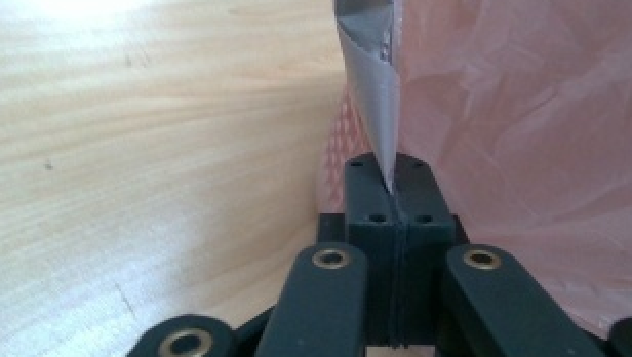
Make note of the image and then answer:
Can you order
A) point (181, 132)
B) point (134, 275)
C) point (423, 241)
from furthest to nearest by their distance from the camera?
point (181, 132) → point (134, 275) → point (423, 241)

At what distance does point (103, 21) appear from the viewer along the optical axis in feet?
0.902

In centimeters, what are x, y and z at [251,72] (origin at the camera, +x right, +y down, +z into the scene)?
(-4.0, -6.7, 29.2)

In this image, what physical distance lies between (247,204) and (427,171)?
144 millimetres

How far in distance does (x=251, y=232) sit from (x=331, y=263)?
15.7 cm

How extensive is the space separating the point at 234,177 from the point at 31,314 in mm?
108

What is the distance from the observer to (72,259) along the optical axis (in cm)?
19.7

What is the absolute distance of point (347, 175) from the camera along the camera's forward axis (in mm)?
111

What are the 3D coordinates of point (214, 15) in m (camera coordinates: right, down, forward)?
(-0.067, -0.109, 0.309)

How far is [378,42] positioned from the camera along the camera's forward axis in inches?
4.00

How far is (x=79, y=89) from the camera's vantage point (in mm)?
244

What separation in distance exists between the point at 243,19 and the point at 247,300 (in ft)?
0.652

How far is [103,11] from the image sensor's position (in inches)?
10.98

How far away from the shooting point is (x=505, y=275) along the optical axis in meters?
0.070

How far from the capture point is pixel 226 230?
22.7 centimetres

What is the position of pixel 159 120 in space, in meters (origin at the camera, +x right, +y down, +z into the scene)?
(-0.084, -0.031, 0.250)

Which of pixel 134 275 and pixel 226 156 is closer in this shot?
pixel 134 275

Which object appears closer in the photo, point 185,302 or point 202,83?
point 185,302

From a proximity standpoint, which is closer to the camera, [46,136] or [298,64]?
[46,136]

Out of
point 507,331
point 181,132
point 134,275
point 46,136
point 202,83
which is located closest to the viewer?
point 507,331

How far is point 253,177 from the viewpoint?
249mm

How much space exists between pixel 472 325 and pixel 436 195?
0.125 ft

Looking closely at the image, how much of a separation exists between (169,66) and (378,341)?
0.231 meters
